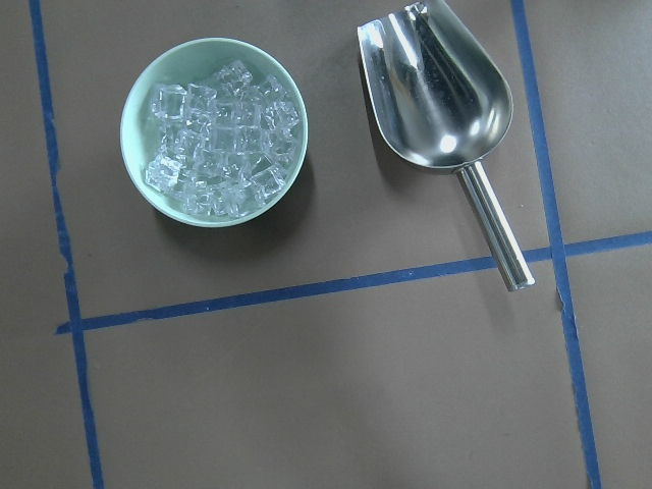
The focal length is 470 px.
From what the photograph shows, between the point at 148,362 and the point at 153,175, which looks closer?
the point at 153,175

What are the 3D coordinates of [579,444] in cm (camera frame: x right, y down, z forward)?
(20.1, 16.1, 37.5)

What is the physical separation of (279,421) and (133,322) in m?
0.146

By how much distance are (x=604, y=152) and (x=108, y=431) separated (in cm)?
46.7

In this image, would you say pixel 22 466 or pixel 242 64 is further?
pixel 22 466

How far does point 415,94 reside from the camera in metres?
0.362

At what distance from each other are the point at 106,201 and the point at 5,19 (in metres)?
0.182

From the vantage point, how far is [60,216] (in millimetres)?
398

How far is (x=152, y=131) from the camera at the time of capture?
14.01 inches

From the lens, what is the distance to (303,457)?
0.385m

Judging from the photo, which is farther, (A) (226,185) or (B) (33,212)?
(B) (33,212)

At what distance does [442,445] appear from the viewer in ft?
1.247

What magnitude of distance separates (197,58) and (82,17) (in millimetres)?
136

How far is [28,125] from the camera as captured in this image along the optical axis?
401 mm

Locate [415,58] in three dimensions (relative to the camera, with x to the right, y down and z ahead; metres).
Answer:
(0.068, -0.143, 0.366)

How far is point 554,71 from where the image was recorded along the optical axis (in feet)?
1.247

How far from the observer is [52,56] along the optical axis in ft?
1.314

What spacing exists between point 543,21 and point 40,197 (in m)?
0.442

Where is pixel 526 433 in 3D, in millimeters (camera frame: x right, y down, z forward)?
(159, 153, 377)

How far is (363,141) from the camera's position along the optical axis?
38.7 cm

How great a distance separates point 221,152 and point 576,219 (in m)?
0.285
